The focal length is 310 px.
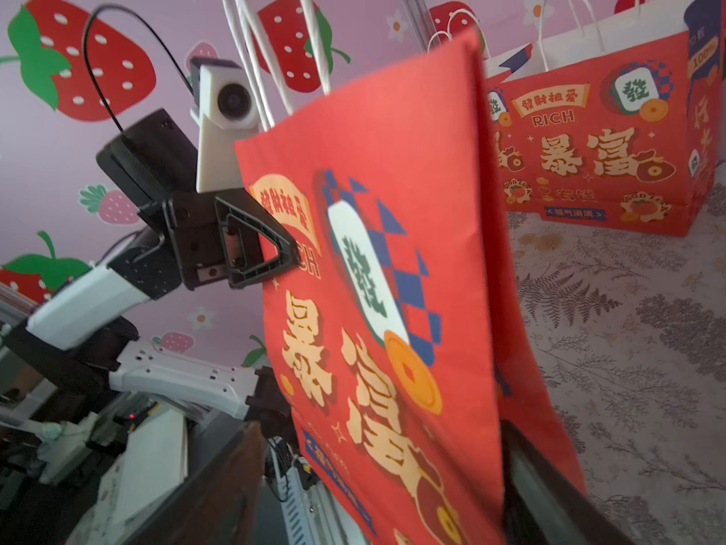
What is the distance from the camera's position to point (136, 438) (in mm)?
821

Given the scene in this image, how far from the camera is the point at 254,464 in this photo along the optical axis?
3.69 inches

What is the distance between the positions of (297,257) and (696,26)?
1.575ft

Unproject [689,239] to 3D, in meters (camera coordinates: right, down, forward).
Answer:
(0.470, -0.044, 0.420)

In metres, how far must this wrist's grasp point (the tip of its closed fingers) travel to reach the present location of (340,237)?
0.06

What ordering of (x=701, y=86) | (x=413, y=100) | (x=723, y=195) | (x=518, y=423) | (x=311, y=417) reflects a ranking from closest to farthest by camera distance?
(x=413, y=100), (x=518, y=423), (x=311, y=417), (x=701, y=86), (x=723, y=195)

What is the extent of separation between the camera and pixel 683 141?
34.7cm

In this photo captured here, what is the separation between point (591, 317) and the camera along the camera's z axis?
43.3cm

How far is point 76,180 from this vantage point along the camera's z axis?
0.59 metres

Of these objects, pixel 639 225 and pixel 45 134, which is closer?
pixel 639 225

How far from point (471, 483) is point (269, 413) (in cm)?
48.8

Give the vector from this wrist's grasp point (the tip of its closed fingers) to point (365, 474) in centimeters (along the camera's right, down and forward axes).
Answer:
(-0.3, 5.8, 8.0)

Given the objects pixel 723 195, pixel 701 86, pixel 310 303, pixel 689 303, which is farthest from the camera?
pixel 723 195

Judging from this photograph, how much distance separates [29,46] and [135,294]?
0.49m

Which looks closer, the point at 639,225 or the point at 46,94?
the point at 639,225

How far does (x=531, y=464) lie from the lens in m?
0.07

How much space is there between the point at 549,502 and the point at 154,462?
36.51 inches

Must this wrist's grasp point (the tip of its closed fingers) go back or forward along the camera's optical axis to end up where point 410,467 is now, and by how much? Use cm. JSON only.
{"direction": "forward", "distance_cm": 3.6}

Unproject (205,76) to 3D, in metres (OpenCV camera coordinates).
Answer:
(-0.098, -0.114, 0.192)

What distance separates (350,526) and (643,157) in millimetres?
622

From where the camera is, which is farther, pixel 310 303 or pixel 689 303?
pixel 689 303

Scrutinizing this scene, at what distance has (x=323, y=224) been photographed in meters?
0.13

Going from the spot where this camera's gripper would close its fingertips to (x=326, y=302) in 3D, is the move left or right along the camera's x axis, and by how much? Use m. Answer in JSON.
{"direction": "left", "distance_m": 0.024}

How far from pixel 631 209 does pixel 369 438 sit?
530mm

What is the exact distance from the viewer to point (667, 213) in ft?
1.37

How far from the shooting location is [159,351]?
463 millimetres

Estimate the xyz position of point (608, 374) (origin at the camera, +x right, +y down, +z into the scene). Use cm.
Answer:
(31.4, 12.0, 37.9)
